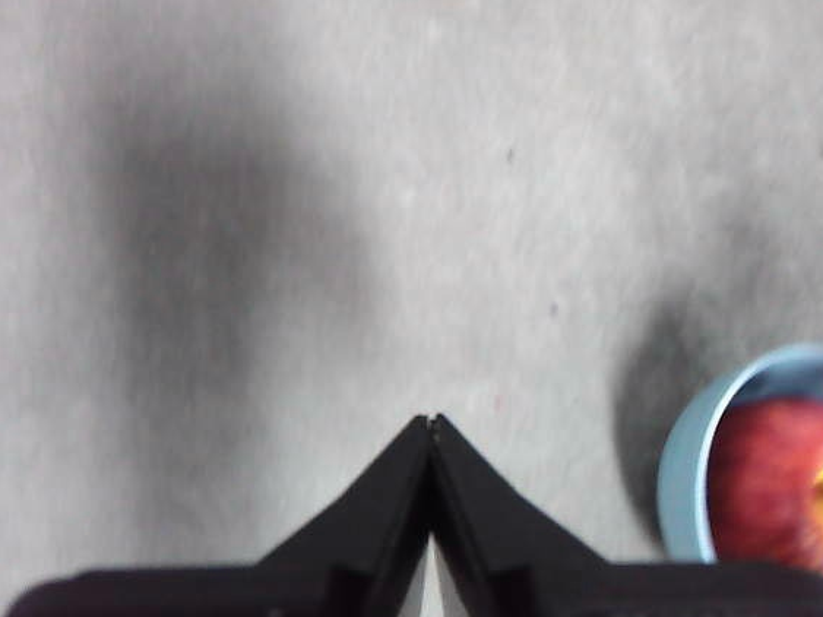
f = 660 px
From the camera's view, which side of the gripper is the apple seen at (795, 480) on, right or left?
right

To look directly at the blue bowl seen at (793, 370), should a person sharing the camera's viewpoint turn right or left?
right

